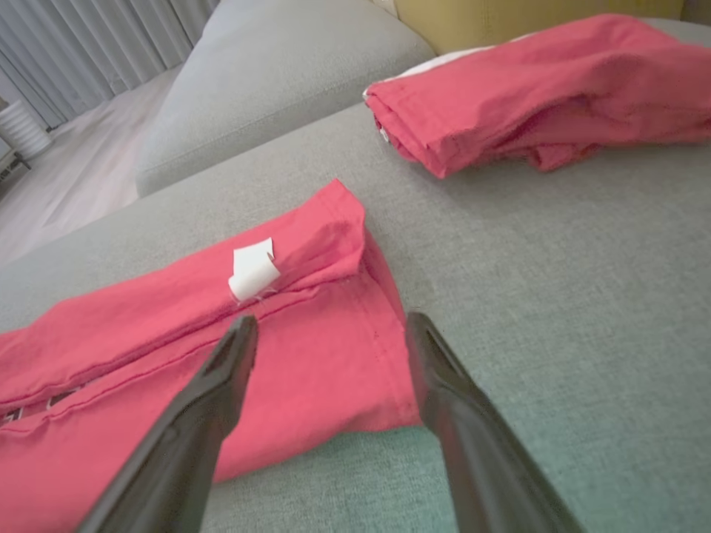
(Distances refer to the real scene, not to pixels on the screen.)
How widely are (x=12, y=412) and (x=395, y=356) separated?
9.31 inches

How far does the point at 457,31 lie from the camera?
21.62 inches

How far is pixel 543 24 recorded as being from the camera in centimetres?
50.3

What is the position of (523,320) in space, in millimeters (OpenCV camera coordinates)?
(73, 24, 164)

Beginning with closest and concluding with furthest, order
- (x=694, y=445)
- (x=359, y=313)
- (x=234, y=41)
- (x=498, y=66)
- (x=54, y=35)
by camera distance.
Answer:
(x=694, y=445) < (x=359, y=313) < (x=498, y=66) < (x=234, y=41) < (x=54, y=35)

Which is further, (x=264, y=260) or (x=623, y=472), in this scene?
(x=264, y=260)

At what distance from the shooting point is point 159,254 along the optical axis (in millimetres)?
278

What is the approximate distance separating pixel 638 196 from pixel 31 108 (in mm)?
4583

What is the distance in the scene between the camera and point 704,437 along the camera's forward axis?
0.122m

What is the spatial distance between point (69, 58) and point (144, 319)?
4138 mm

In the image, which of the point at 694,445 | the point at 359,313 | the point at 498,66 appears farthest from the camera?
the point at 498,66

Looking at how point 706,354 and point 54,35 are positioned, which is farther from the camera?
point 54,35

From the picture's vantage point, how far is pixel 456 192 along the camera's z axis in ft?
0.749

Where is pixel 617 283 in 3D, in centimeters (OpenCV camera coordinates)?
(11.3, 0.8, 16.5)

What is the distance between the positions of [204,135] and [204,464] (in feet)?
2.026

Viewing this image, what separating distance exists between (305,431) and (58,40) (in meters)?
4.261

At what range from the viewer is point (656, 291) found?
158 millimetres

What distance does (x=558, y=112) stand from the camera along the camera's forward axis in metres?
0.197

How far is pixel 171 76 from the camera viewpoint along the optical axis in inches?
116.60

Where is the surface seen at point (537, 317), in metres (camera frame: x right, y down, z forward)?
(0.078, 0.023, 0.163)

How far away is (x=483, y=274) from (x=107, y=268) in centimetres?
29.2

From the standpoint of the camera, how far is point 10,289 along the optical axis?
1.105ft

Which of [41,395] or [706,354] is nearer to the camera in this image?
[706,354]
